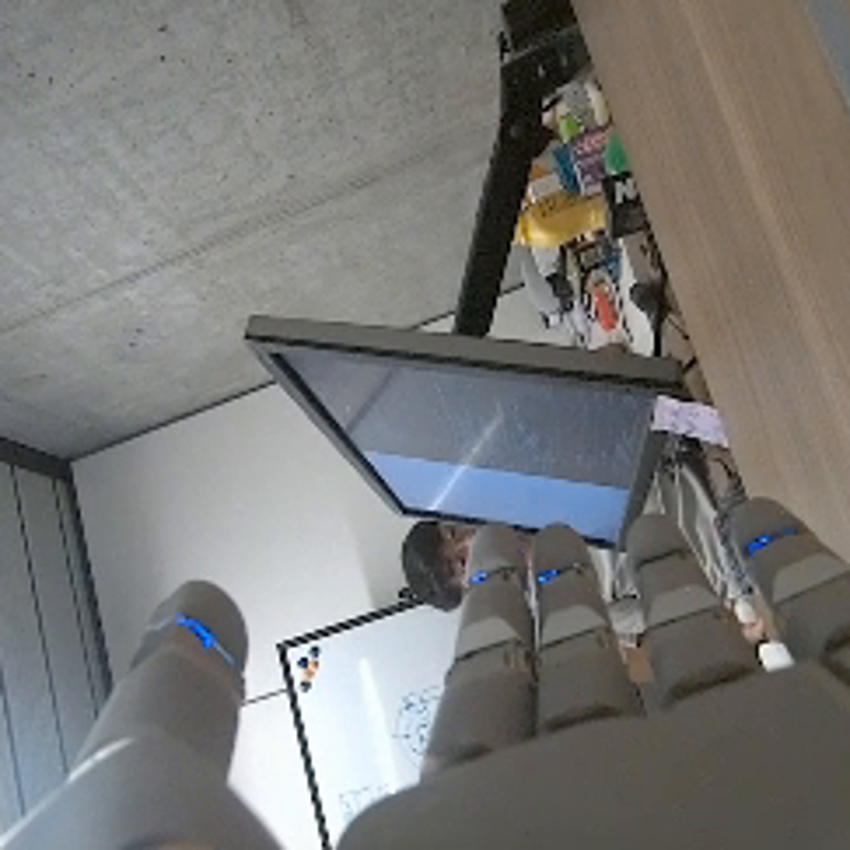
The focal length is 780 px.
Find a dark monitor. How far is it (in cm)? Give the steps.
Pixel: (498, 431)
Edge pixels: (307, 409), (657, 455)
Apparent span = √((657 − 307)² + (455 − 409)²) = 353 px
True span ≈ 36.1 cm
Distance = focal length × true span ÷ apparent span = 780 × 36.1 ÷ 353 = 79.8 cm
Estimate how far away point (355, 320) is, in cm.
230.0
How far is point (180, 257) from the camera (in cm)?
177.0
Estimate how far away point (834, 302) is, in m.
0.296
